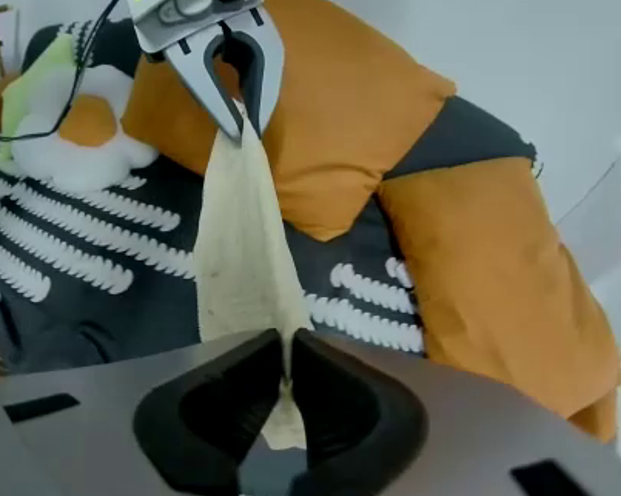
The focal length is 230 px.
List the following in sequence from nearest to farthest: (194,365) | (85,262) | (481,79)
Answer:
1. (194,365)
2. (85,262)
3. (481,79)

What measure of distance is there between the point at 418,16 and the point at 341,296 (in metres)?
0.581

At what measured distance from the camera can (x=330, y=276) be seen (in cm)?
40.9

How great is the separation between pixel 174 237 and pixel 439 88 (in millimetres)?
527

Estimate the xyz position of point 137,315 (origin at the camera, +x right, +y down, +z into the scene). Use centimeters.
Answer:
(-24.2, 10.4, 28.1)

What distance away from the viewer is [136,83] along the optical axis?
0.307 m

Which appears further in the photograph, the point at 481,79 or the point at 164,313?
the point at 481,79

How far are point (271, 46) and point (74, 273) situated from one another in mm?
424

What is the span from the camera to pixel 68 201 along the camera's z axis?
31.4 cm

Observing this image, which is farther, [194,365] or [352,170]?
[352,170]

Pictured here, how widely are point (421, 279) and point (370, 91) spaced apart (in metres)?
0.316

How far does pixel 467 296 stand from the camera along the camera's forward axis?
33.0 centimetres

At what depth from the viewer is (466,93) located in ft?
1.412

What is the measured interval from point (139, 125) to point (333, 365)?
1.725ft

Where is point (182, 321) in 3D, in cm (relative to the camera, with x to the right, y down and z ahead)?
(-17.8, 10.9, 30.1)

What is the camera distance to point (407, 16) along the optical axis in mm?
328

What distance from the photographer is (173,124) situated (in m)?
0.334

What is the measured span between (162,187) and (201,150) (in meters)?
0.136

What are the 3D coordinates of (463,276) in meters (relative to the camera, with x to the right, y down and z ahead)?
(0.240, 0.050, 0.343)

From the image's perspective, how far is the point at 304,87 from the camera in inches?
11.40

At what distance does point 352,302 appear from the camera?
0.391 metres

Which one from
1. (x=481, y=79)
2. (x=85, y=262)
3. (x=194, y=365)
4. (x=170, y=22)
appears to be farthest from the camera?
(x=481, y=79)

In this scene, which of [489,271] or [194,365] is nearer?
[194,365]
